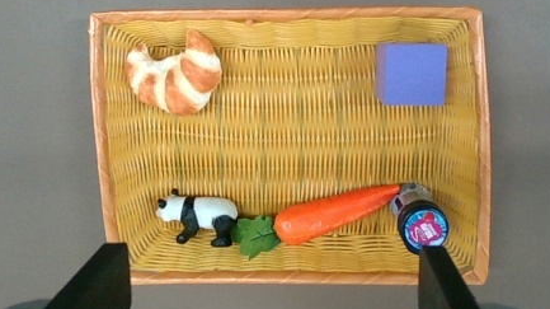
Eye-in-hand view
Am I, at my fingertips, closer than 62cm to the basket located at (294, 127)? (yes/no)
yes

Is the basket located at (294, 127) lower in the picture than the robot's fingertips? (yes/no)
no

